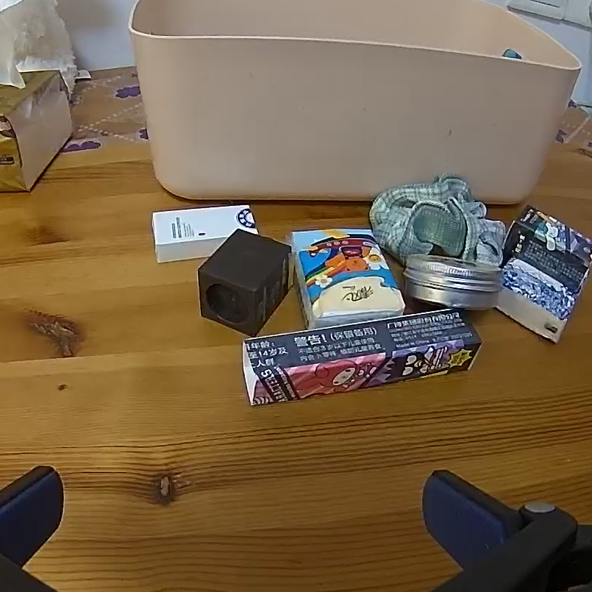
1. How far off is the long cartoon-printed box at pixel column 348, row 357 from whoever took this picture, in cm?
~23.6 centimeters
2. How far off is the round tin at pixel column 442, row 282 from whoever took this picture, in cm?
~25.3 centimeters
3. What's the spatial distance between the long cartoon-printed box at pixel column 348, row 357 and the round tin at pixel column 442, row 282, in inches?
~2.5 inches
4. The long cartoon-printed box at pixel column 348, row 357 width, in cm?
~3.0 centimeters
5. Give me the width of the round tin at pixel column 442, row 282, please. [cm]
~2.4 centimeters
